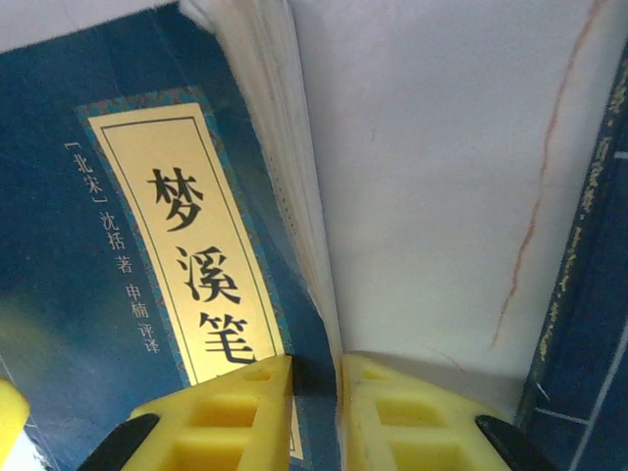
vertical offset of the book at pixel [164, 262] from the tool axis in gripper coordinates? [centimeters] 2.8 cm up.
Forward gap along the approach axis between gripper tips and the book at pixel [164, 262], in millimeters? 6 mm.
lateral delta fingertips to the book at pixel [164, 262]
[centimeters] 3.5 cm left.
